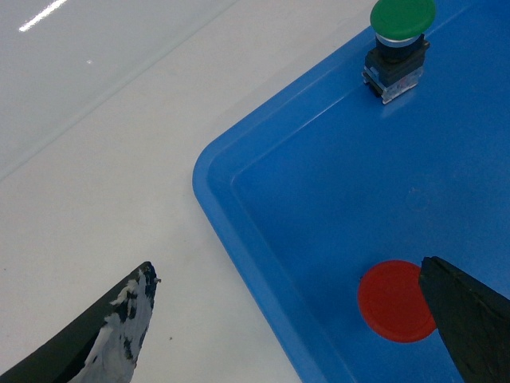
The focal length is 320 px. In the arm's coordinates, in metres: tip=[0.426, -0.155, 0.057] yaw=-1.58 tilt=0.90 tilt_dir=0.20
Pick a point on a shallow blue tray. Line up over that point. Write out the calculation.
Shallow blue tray: pixel (333, 183)
Going straight down, the gripper lands at: (330, 294)
Offset right in the image ≈ 0.009 m
Offset up in the image ≈ 0.085 m
Image right, in the arm's axes = (cos(yaw), sin(yaw)) = (cos(-1.58), sin(-1.58)) = (-0.009, -1.000)
Image up, in the arm's axes = (-sin(yaw), cos(yaw)) = (1.000, -0.009)
Move = offset right · image right + offset up · image up = 0.009 · (-0.009, -1.000) + 0.085 · (1.000, -0.009) = (0.085, -0.010) m
Target = tip + move = (0.426, -0.155) + (0.085, -0.010) = (0.511, -0.165) m
Distance to move = √(0.085² + (-0.010)²) = 0.086 m
Lined up before the move (within 0.02 m)? 0.086 ≥ 0.02, so no
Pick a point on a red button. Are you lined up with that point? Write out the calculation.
Red button: pixel (394, 307)
Going straight down, the gripper lands at: (330, 294)
Offset right in the image ≈ 0.035 m
Offset up in the image ≈ -0.011 m
Image right, in the arm's axes = (cos(yaw), sin(yaw)) = (cos(-1.58), sin(-1.58)) = (-0.009, -1.000)
Image up, in the arm's axes = (-sin(yaw), cos(yaw)) = (1.000, -0.009)
Move = offset right · image right + offset up · image up = 0.035 · (-0.009, -1.000) + (-0.011) · (1.000, -0.009) = (-0.011, -0.035) m
Target = tip + move = (0.426, -0.155) + (-0.011, -0.035) = (0.415, -0.190) m
Distance to move = √((-0.011)² + (-0.035)²) = 0.037 m
Lined up (within 0.02 m)? 0.037 ≥ 0.02, so no
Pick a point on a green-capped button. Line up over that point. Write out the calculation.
Green-capped button: pixel (395, 19)
Going straight down, the gripper lands at: (330, 294)
Offset right in the image ≈ 0.061 m
Offset up in the image ≈ 0.160 m
Image right, in the arm's axes = (cos(yaw), sin(yaw)) = (cos(-1.58), sin(-1.58)) = (-0.009, -1.000)
Image up, in the arm's axes = (-sin(yaw), cos(yaw)) = (1.000, -0.009)
Move = offset right · image right + offset up · image up = 0.061 · (-0.009, -1.000) + 0.160 · (1.000, -0.009) = (0.159, -0.062) m
Target = tip + move = (0.426, -0.155) + (0.159, -0.062) = (0.585, -0.217) m
Distance to move = √(0.159² + (-0.062)²) = 0.171 m
Lined up before the move (within 0.02 m)? 0.171 ≥ 0.02, so no
